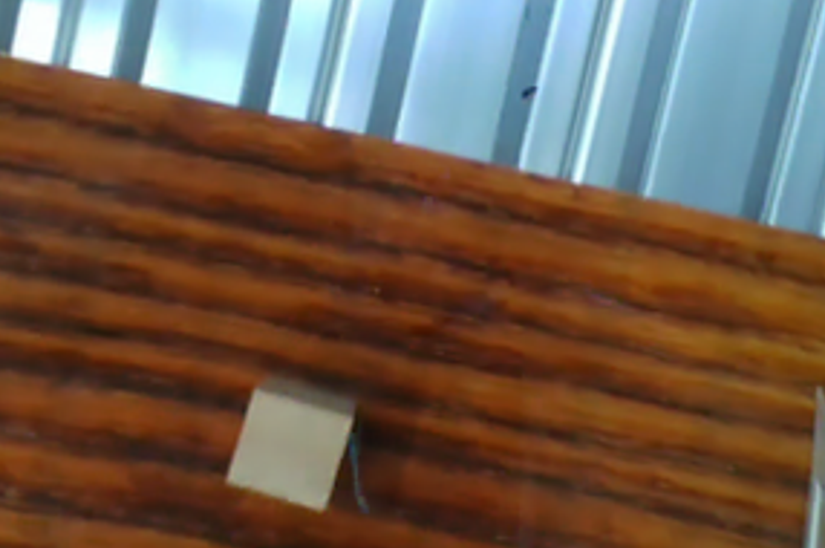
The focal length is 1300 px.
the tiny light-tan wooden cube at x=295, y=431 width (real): 3.0 centimetres
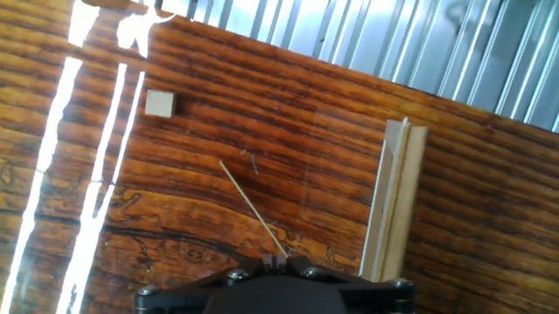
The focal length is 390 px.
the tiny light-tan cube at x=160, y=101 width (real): 3.4 centimetres
